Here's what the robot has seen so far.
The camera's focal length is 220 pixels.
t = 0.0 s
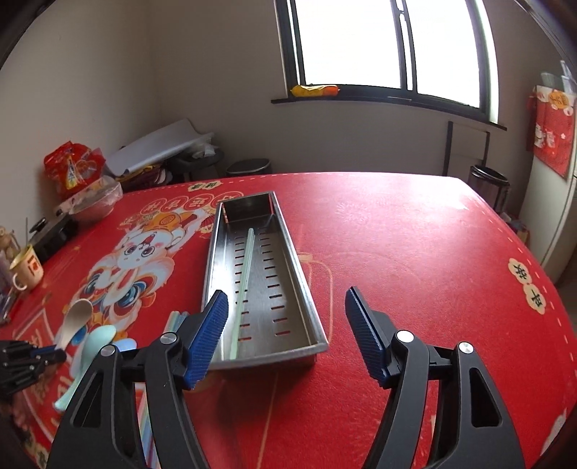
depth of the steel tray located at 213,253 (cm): 24.6
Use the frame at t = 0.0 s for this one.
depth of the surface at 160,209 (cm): 47.8
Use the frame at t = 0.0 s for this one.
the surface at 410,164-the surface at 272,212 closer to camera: surface at 272,212
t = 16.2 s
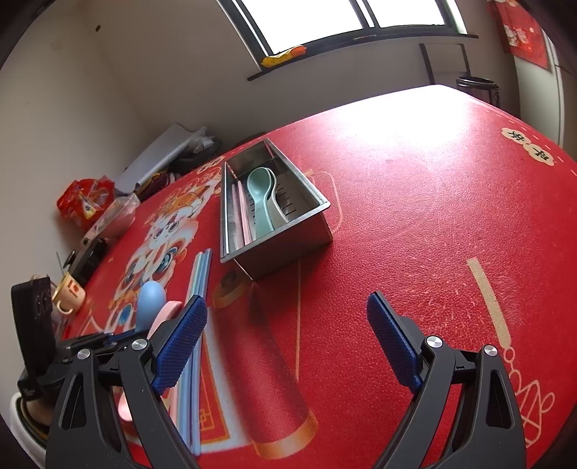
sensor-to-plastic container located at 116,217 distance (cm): 52.9
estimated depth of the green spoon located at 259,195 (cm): 27.5
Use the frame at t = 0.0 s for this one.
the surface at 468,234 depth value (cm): 27.8
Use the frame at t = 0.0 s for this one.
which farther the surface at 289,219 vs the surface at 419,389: surface at 289,219
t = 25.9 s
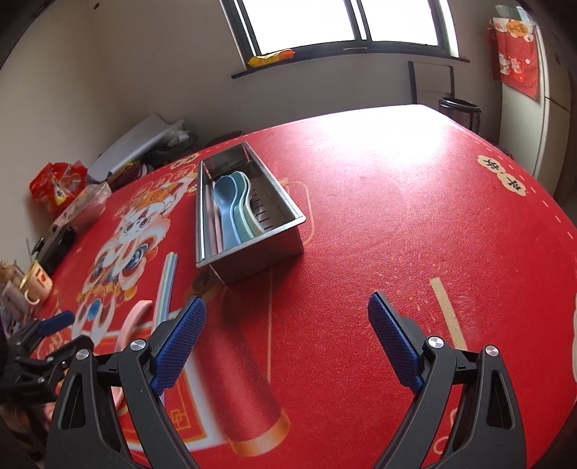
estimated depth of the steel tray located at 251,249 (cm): 18.3
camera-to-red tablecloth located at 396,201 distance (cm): 22.3
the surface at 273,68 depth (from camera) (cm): 95.7
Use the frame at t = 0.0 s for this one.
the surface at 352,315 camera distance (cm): 10.1
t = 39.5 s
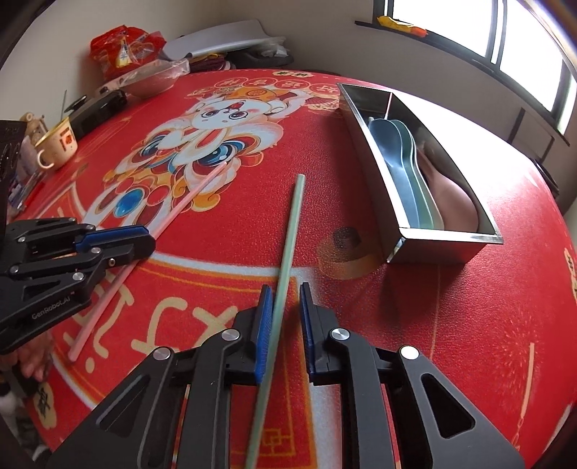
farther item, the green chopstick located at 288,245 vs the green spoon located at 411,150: green spoon
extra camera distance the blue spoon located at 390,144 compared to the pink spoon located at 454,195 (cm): 5.6
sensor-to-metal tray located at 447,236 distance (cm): 10.4
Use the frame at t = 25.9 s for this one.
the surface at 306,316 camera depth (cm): 16.2
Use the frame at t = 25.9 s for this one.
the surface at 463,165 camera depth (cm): 23.8
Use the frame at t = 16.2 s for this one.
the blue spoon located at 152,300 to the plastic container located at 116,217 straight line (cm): 49.8
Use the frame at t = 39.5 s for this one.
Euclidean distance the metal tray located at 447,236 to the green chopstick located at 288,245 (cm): 10.2
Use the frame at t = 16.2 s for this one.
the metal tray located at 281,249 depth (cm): 18.5
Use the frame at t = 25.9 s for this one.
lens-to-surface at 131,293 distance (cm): 23.3
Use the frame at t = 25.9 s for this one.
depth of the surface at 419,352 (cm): 6.4
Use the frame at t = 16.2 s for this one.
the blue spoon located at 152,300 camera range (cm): 21.2
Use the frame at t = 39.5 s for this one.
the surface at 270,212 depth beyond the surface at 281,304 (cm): 4.2
